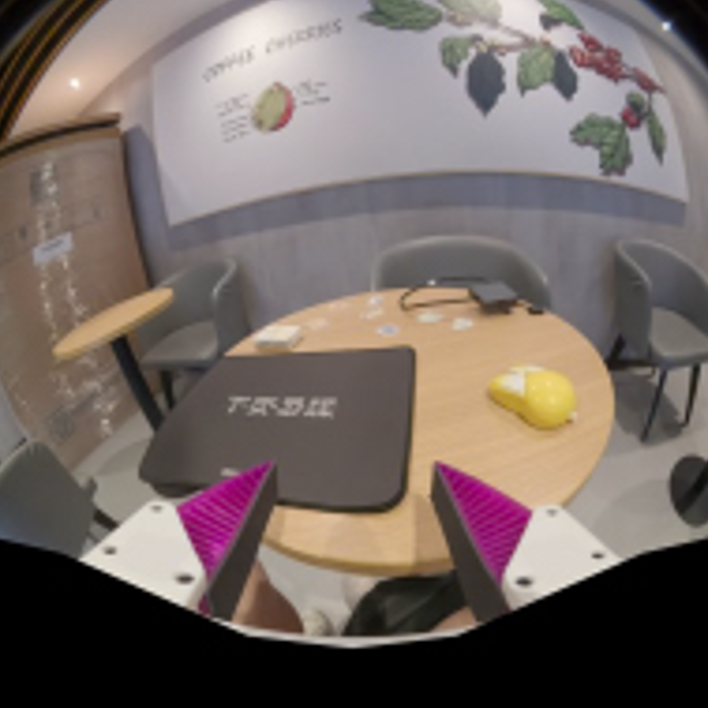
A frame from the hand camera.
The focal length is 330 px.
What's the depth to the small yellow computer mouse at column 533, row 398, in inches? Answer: 10.5in
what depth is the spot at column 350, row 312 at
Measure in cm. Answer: 58.8cm
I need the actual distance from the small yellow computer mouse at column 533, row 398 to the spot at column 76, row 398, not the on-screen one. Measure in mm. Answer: 2102mm
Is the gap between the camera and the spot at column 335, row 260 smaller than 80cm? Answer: nope
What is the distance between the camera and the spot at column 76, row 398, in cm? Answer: 136.5cm
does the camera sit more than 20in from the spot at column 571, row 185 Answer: yep
